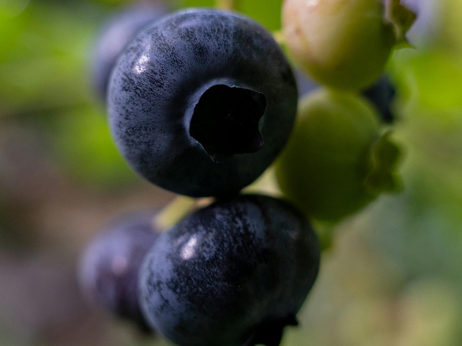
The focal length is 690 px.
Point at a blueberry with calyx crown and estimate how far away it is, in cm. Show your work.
Pixel: (202, 102)
Edge pixels: (137, 171), (267, 33)
Span in pixels = √((267 - 137)² + (171 - 33)²) = 190 px
Physical span ≈ 1.4 cm
Depth = focal length × physical span / span in pixels = 690 × 1.4 / 190 = 5.1 cm
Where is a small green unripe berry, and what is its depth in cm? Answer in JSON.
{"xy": [340, 20], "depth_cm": 5.3}
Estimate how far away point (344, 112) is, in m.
0.058
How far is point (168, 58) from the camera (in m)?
0.049
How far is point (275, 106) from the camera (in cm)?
5.1
